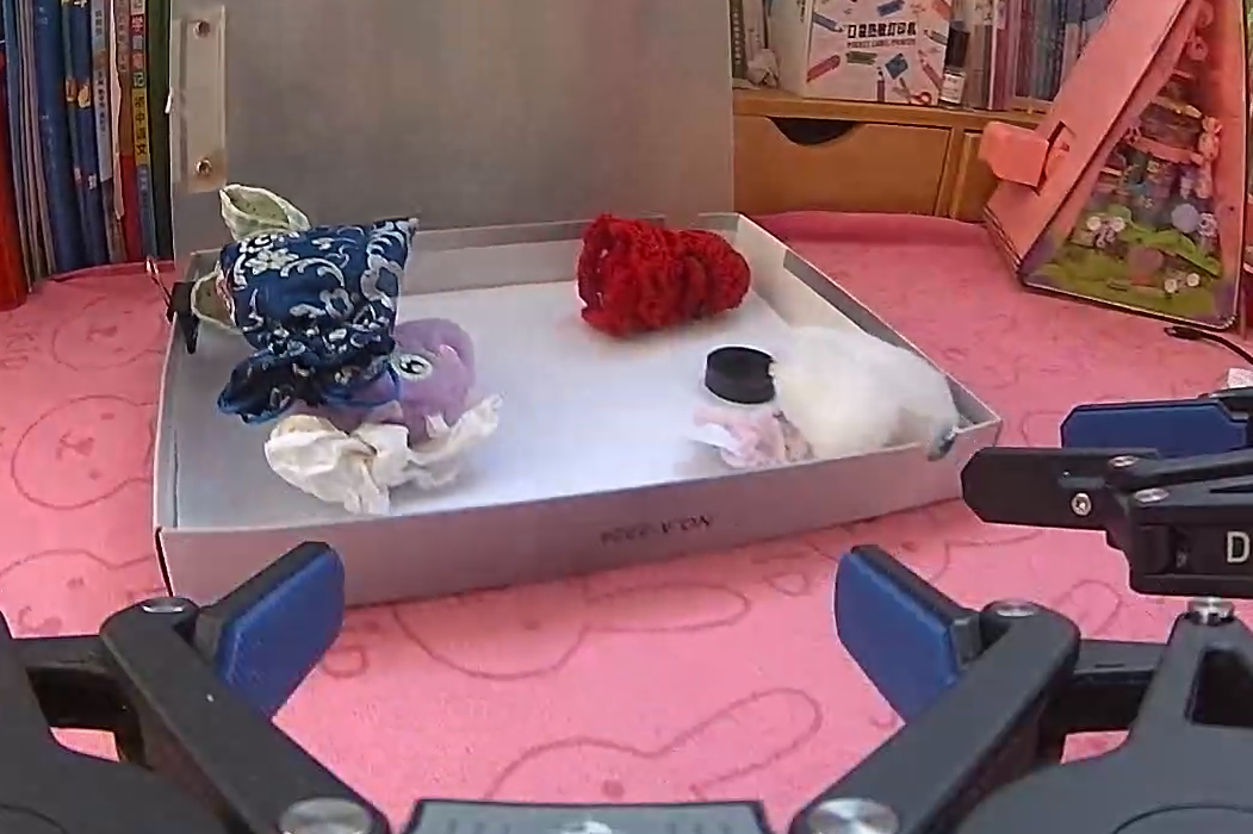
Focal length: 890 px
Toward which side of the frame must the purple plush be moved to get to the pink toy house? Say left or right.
right
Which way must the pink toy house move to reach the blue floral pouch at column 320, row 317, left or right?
left
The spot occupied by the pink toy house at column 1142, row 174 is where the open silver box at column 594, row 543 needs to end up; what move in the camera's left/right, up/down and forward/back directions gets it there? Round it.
right by 36 centimeters, up by 17 centimeters, forward by 23 centimeters
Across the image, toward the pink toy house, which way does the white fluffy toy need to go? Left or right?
right
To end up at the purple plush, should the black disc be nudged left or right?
left
